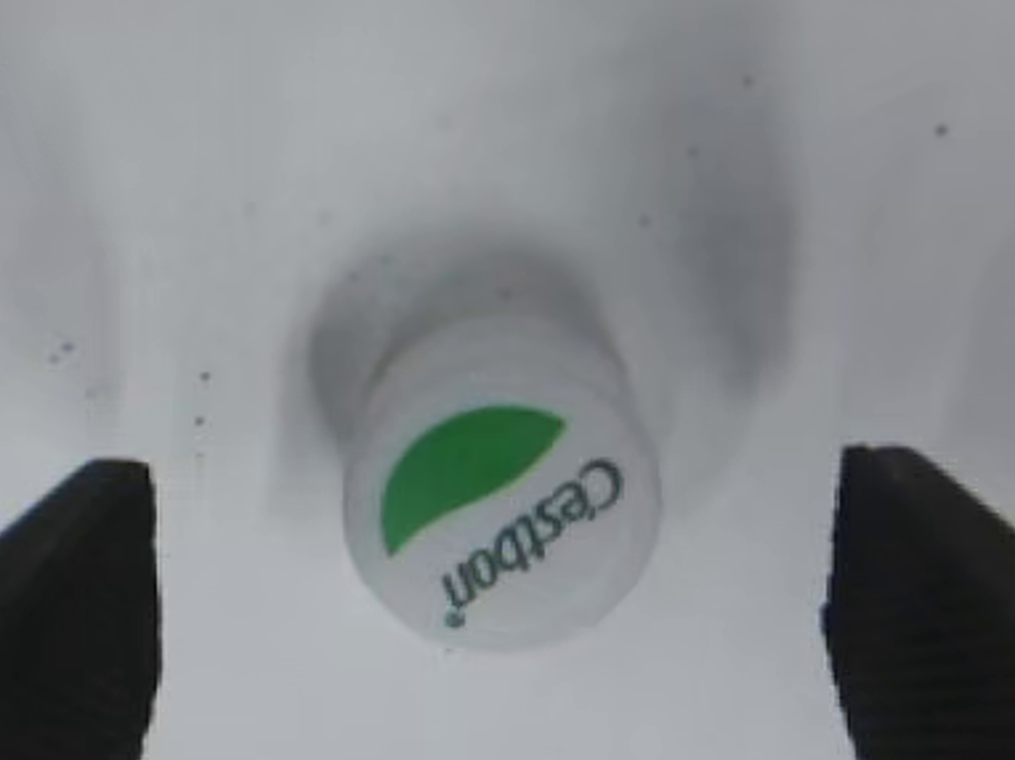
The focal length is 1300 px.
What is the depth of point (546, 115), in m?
0.121
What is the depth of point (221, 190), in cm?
12.2
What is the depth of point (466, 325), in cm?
12.7
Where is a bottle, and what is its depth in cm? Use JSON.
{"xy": [500, 469], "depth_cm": 11.9}
